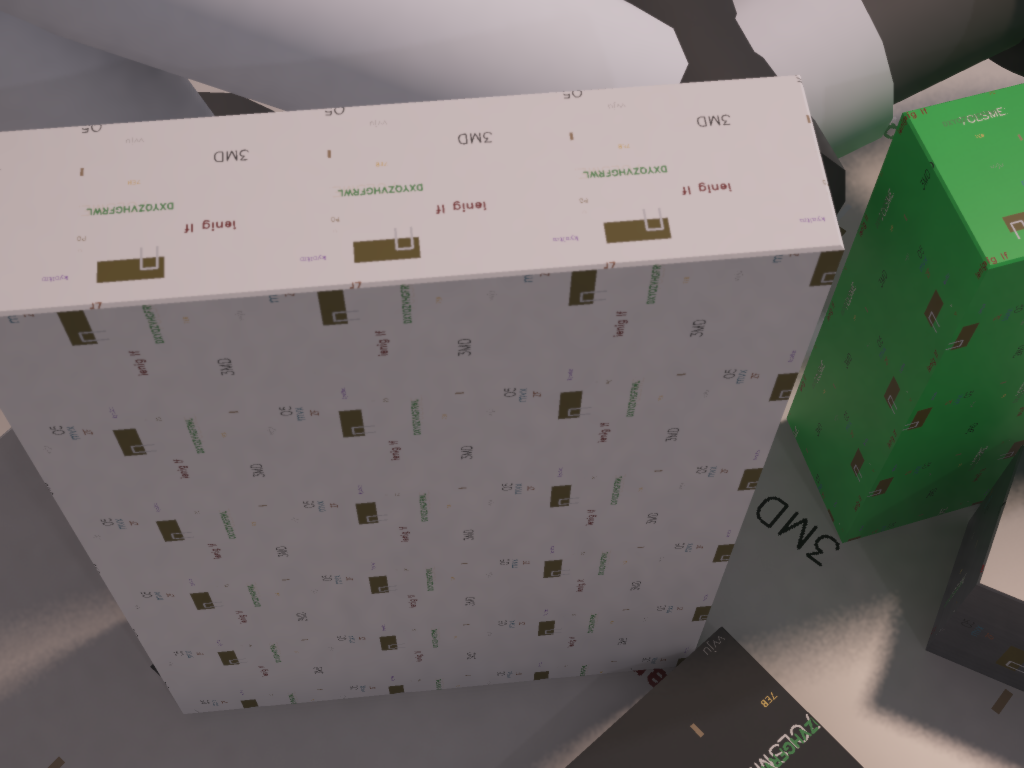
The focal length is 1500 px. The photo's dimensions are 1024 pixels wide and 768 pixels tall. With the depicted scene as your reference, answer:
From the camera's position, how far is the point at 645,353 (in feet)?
1.20

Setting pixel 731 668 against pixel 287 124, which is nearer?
pixel 287 124

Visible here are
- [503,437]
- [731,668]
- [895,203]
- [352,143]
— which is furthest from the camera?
[731,668]

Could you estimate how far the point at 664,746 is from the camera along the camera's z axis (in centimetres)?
54.9

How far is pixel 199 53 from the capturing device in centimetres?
39.3

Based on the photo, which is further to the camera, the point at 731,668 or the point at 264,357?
the point at 731,668

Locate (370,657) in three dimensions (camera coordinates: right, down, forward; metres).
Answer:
(-0.051, 0.098, 0.539)

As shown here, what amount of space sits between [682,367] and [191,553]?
16.2cm

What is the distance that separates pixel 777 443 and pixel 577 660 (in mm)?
136

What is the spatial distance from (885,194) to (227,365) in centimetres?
24.0

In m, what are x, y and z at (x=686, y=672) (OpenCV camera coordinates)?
(0.065, 0.108, 0.563)

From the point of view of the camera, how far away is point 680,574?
499 mm

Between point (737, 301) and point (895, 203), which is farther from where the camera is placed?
point (895, 203)

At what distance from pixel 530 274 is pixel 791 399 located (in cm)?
33.7

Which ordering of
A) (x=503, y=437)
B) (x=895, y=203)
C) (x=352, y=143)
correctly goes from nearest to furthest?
(x=352, y=143) < (x=503, y=437) < (x=895, y=203)

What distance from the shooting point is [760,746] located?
55.0cm

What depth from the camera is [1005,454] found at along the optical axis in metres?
0.58

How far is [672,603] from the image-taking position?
1.714ft

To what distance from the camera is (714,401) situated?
39.1 cm

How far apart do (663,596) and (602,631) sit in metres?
0.04

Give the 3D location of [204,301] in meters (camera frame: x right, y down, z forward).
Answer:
(-0.066, -0.018, 0.325)

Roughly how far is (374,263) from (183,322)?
4.4cm

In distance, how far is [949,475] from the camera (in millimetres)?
580
